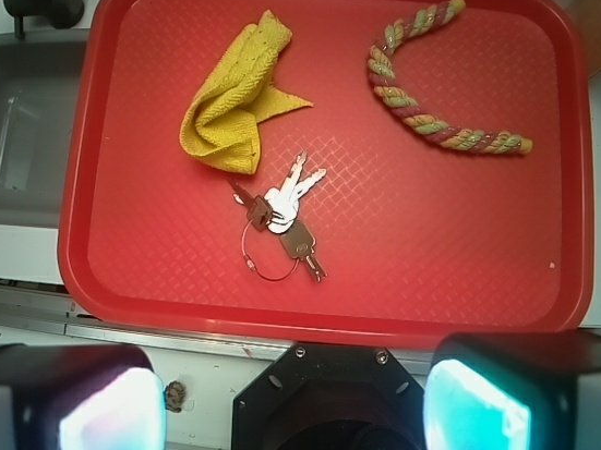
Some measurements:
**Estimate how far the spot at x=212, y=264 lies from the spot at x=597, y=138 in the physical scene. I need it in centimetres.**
32.4 cm

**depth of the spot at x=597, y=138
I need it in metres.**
0.283 m

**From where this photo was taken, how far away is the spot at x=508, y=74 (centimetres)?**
28.4 cm

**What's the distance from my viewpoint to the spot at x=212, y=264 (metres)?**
0.267 m

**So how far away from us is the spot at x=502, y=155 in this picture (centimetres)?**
27.6 cm

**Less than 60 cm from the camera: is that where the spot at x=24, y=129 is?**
yes

